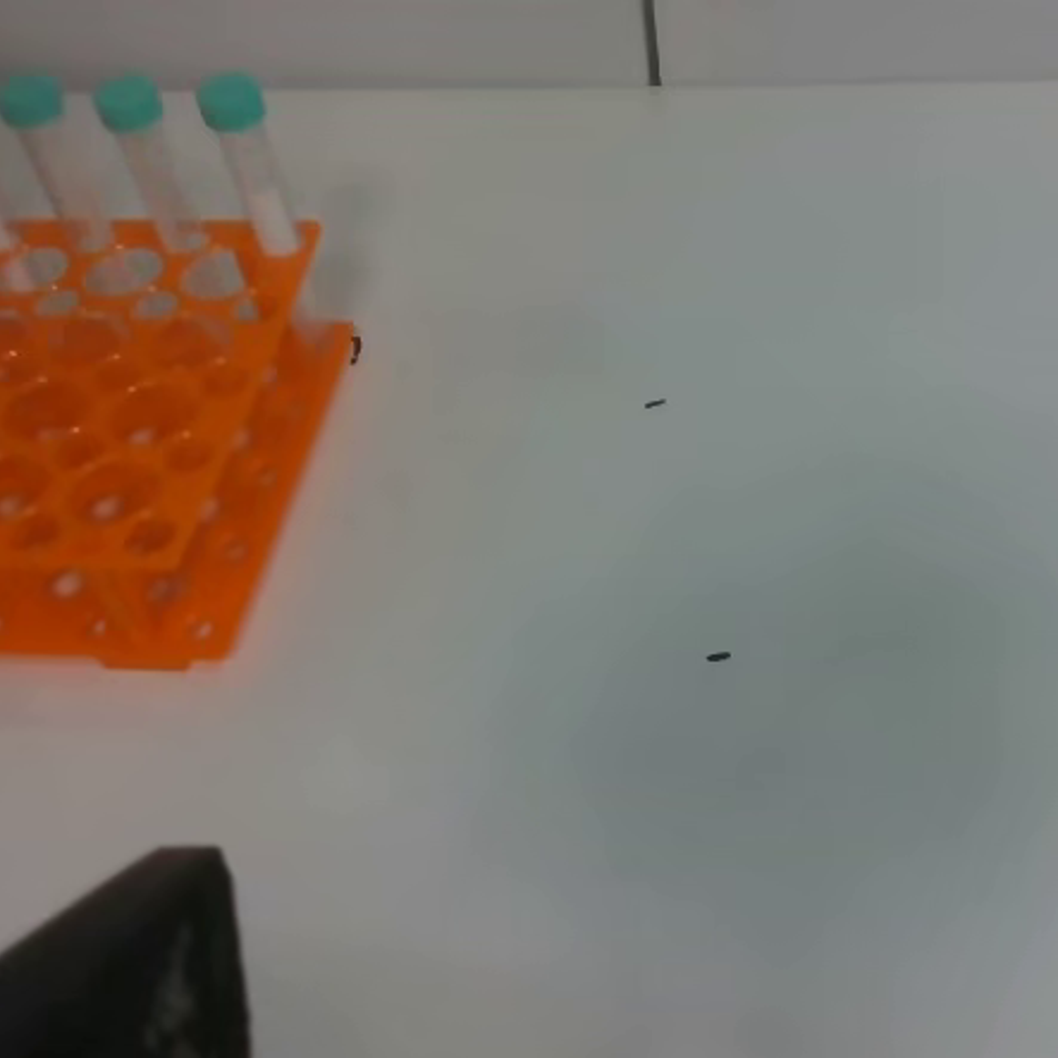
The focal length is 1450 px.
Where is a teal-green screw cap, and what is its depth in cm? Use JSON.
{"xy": [127, 101], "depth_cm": 49.2}
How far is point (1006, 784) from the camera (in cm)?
43.8
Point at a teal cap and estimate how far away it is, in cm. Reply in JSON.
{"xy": [228, 96], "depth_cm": 49.2}
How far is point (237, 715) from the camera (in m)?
0.462
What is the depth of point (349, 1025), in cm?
39.3
